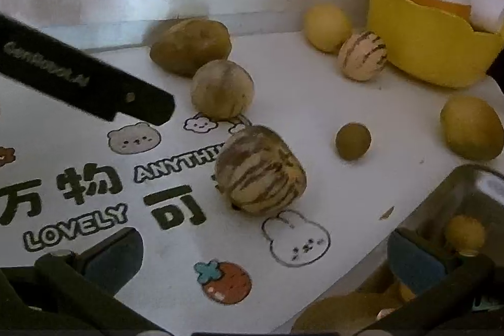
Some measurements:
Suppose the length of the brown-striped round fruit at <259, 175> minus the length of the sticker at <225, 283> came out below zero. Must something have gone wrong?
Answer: yes
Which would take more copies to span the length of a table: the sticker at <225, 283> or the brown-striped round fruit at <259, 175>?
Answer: the sticker
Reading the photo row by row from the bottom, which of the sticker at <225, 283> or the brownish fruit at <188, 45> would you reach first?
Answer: the sticker
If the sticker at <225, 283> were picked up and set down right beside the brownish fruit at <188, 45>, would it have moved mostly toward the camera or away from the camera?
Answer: away from the camera
